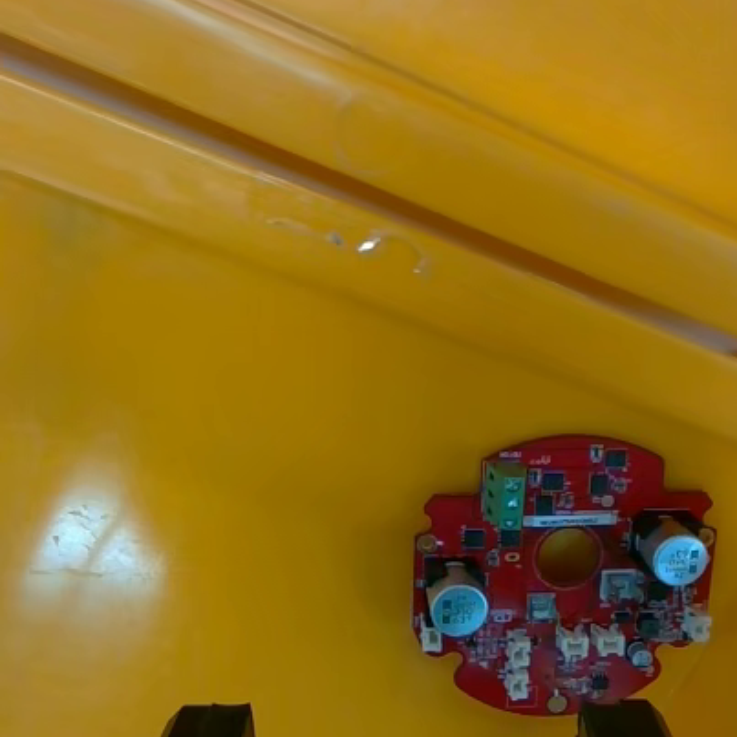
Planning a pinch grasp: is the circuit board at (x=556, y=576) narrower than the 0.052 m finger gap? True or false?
false
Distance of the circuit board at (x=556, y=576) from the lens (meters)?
around 0.220 m
